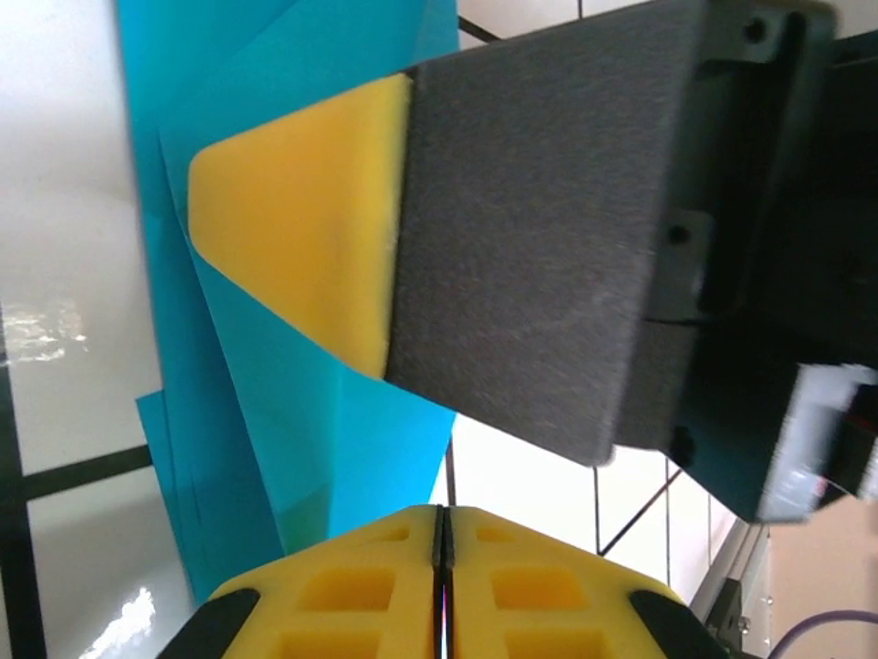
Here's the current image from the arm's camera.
the tile at (x=114, y=593) sideways distance from gripper: Left: 0.054 m.
wrist frame vert delta from the gripper axis to the tile at (x=114, y=593): Down: 0.005 m.
range to the tile at (x=114, y=593): 0.088 m.
